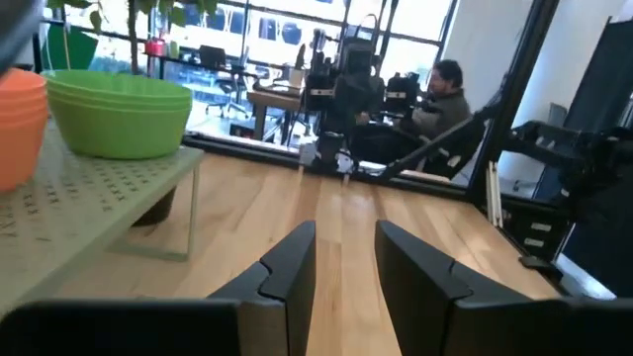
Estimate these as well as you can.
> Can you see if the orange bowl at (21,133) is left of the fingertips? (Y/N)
Y
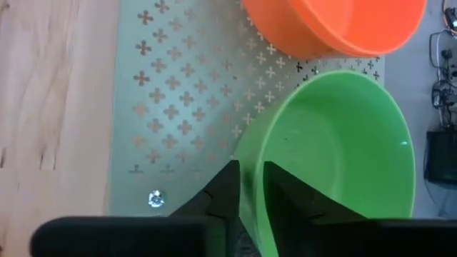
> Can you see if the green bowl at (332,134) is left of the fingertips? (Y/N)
N
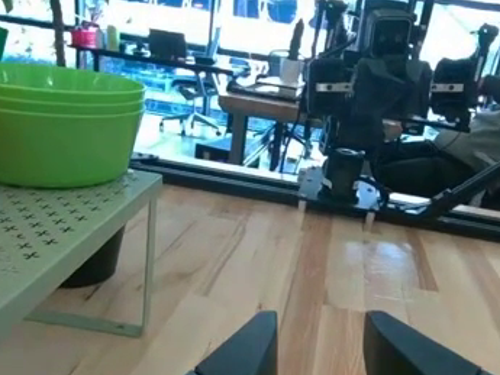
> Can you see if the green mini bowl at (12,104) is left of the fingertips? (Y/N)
Y
